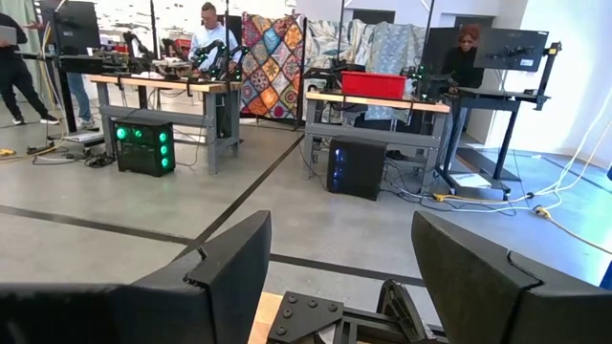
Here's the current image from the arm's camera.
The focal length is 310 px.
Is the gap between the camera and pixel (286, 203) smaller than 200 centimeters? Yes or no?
No.

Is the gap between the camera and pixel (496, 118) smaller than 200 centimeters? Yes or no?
No.

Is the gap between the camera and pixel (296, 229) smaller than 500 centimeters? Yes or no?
Yes.

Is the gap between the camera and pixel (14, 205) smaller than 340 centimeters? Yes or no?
Yes.

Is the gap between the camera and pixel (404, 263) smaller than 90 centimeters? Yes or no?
No.

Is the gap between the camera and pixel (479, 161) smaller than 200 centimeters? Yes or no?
No.

